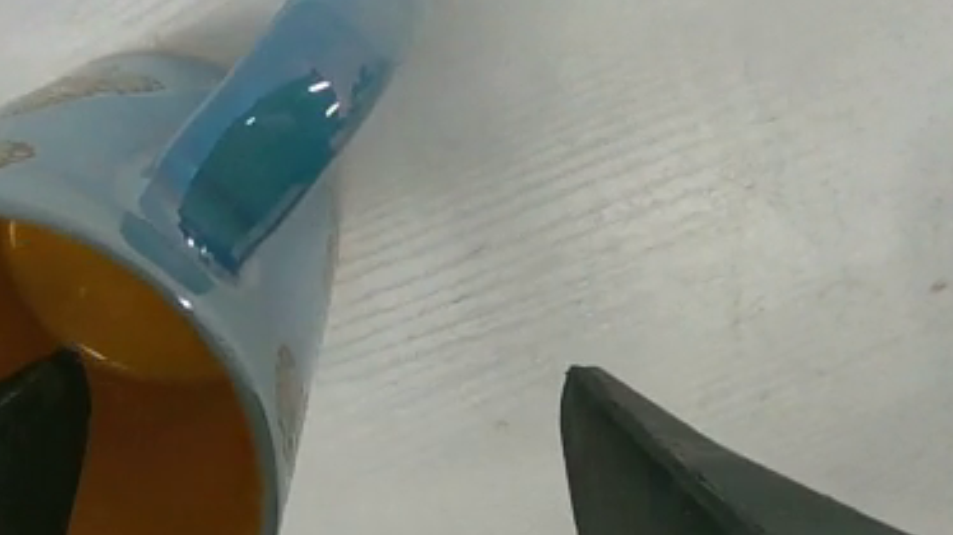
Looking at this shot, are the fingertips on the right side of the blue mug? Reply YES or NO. YES
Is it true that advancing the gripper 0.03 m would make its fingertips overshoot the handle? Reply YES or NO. YES
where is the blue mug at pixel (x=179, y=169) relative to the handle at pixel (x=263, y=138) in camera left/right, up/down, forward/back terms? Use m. 0.011 m to the left, 0.004 m down and 0.000 m back
